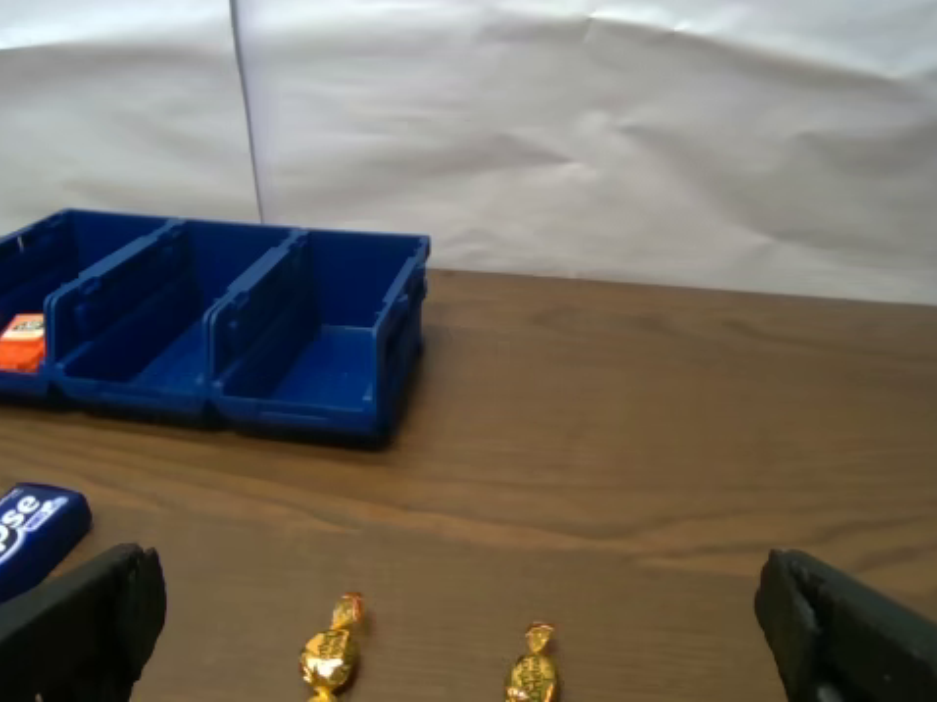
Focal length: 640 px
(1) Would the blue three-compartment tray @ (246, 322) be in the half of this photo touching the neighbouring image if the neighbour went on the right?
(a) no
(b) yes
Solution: (a)
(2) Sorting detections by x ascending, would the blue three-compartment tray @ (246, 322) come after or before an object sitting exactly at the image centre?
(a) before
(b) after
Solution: (a)
